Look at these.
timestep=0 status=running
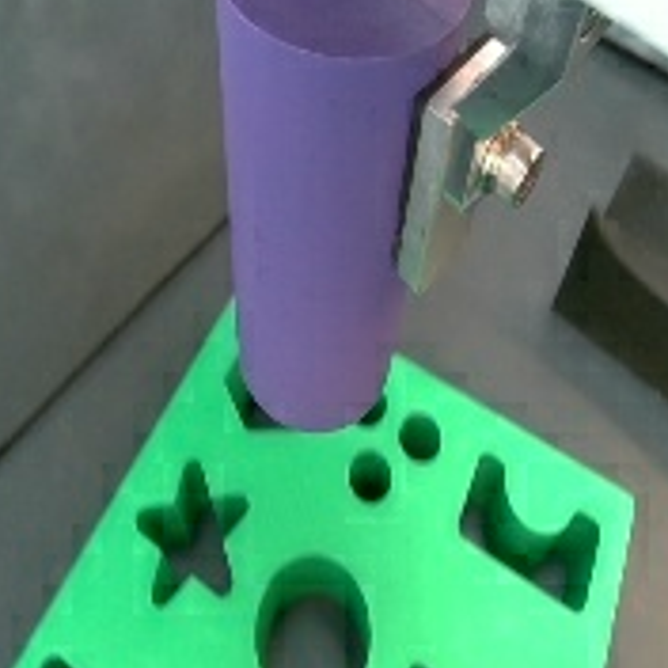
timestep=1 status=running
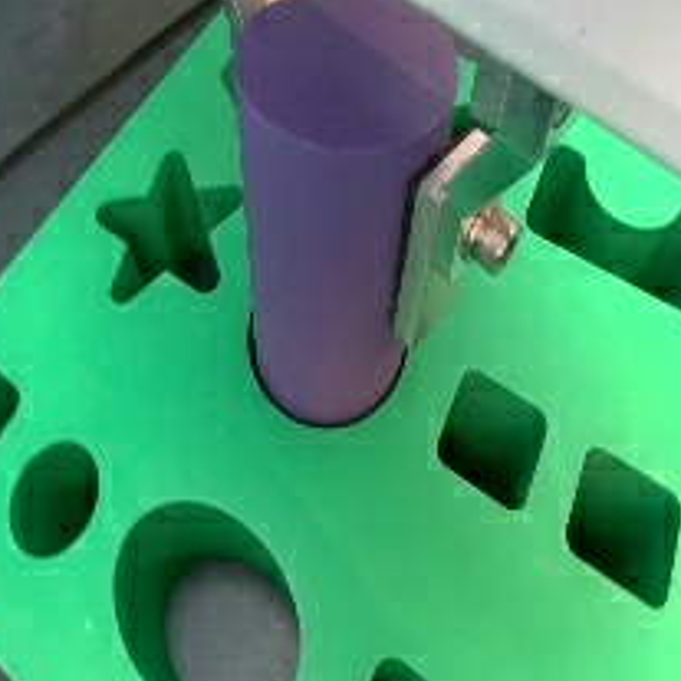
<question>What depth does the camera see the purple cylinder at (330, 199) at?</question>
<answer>4.4in, roughly.</answer>
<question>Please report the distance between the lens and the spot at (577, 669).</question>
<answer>5.2in from the camera.</answer>
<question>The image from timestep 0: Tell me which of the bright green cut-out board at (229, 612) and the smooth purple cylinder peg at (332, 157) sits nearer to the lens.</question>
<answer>That would be the smooth purple cylinder peg.</answer>
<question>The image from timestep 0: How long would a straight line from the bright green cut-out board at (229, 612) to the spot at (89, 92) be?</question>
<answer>approx 10.3in</answer>
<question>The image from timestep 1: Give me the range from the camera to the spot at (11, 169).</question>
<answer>The spot at (11, 169) sits about 10.6in away.</answer>
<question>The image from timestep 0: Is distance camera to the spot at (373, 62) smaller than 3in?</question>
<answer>No</answer>
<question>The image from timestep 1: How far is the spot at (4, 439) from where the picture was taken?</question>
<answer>It's 6.1in away.</answer>
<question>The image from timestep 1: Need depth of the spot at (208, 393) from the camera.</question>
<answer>Its depth is about 6.3in.</answer>
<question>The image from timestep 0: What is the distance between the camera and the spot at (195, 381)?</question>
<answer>Close to 12.9in.</answer>
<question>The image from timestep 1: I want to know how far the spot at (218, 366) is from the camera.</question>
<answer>It's about 6.5in away.</answer>
